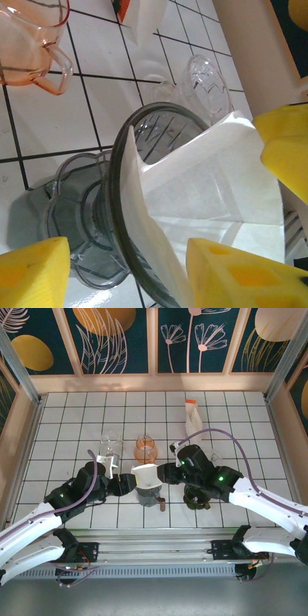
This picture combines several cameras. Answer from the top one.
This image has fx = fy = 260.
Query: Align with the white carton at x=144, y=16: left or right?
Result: right
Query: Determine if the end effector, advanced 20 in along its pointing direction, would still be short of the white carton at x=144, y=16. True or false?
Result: false
